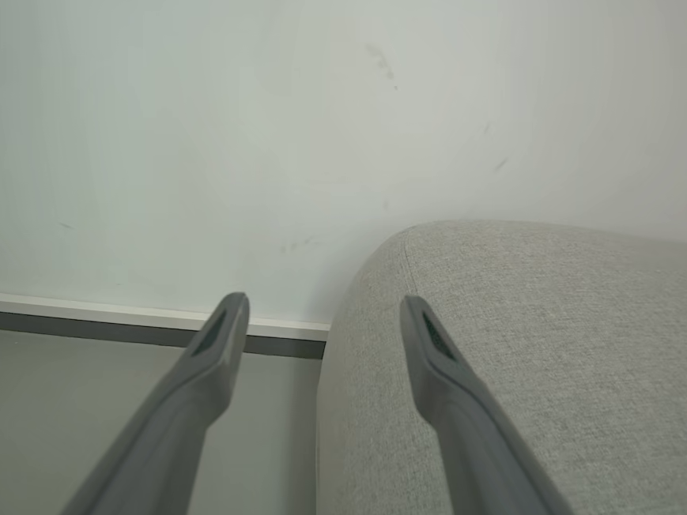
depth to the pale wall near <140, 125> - 412 mm
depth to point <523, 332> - 215 mm
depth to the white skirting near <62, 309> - 526 mm
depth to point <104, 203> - 457 mm
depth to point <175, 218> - 474 mm
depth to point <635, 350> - 201 mm
